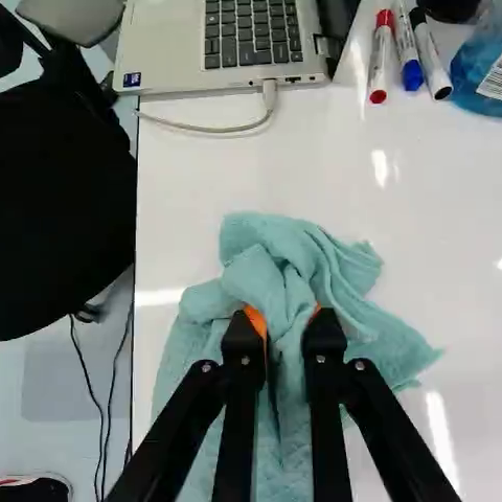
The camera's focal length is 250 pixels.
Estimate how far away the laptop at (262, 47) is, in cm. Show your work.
Physical span ≈ 23.4 cm
Edges: (118, 47), (342, 47)
Span in the image = 342 - 118 = 224 px
Distance = focal length * physical span / span in the image = 250 * 23.4 / 224 = 26.1 cm
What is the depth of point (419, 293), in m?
0.207
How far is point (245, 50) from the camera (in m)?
0.255
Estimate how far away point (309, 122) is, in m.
0.249
